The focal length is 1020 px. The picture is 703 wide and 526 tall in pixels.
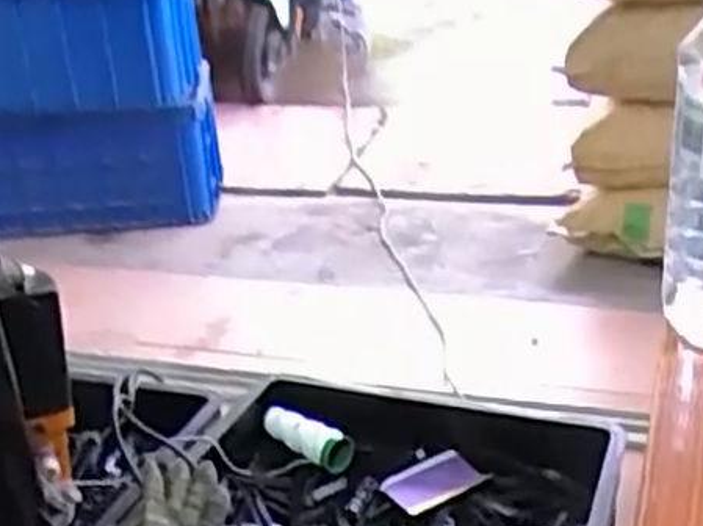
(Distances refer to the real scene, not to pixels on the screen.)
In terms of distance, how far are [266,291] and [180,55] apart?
63.6 centimetres

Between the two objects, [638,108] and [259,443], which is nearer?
[259,443]

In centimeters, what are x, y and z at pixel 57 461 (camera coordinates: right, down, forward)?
(-28.9, 19.5, 99.8)

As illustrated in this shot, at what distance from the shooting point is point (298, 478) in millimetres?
1050

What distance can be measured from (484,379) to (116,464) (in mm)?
797

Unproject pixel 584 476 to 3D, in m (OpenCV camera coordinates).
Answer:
(0.235, 0.216, 1.015)

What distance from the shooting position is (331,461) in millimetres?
1054

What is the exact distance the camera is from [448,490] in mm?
997

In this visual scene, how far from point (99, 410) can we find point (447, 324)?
88.4 cm

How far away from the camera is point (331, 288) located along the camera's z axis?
2.08m

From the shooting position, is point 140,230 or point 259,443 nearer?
point 259,443

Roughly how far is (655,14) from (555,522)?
123.9 centimetres

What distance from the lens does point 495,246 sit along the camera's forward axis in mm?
2257

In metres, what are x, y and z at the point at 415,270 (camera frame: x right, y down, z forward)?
(0.137, 0.016, 2.168)

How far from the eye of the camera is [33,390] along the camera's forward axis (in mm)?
978

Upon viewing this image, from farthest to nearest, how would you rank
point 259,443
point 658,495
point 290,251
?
point 290,251, point 259,443, point 658,495

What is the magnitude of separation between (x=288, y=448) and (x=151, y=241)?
143.1 centimetres

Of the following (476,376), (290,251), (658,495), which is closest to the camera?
(658,495)

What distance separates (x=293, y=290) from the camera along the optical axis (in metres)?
2.07

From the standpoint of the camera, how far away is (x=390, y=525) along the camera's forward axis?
3.215 ft

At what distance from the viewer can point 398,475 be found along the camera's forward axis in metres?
1.06

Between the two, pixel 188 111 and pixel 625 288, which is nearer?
pixel 625 288

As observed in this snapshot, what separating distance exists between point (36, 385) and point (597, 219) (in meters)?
1.35
